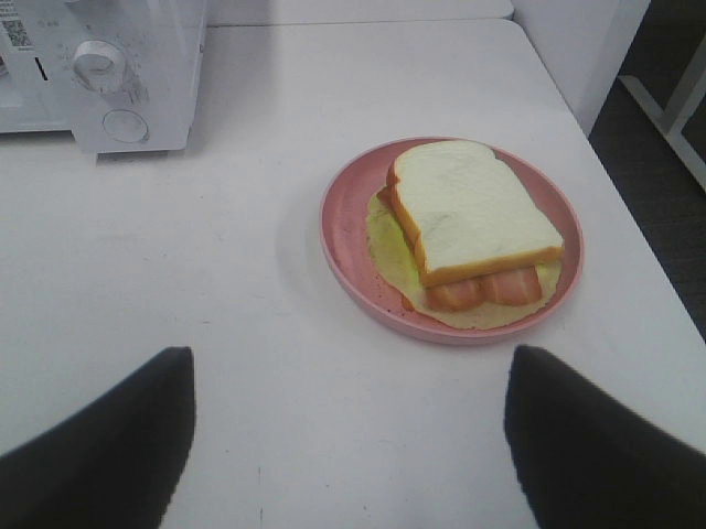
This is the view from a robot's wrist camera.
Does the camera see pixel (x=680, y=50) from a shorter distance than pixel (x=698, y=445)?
no
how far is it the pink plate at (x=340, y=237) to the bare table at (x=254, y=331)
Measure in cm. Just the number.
10.5
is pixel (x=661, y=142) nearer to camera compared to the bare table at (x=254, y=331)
no
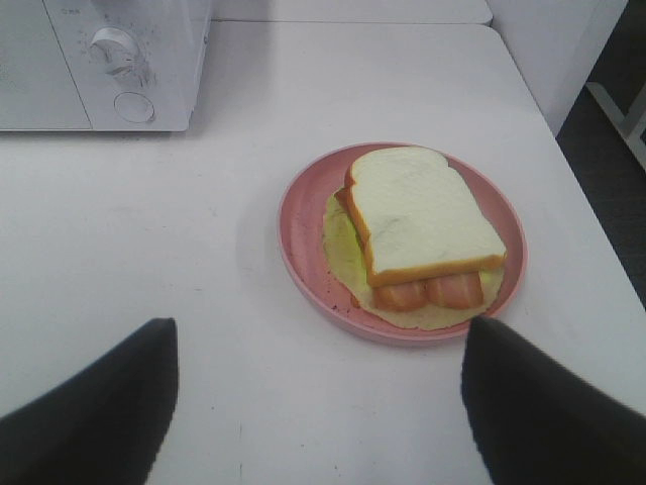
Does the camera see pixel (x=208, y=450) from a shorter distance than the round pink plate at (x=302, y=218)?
yes
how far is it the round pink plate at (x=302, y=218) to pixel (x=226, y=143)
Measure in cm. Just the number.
13.7
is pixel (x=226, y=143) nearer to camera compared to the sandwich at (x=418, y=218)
no
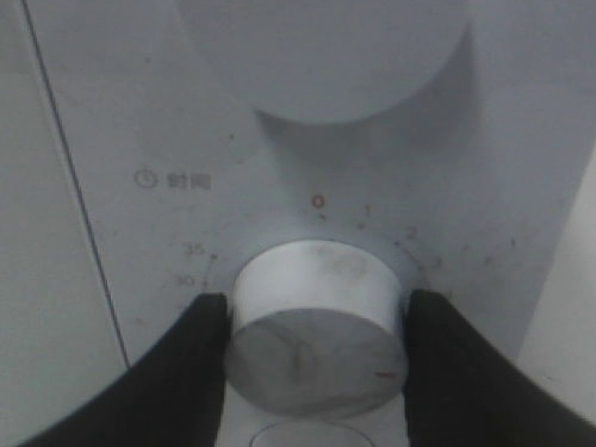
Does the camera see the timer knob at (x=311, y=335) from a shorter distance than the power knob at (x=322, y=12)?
no
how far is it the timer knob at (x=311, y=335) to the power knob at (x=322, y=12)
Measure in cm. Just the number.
6.1
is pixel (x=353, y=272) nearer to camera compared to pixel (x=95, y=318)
yes
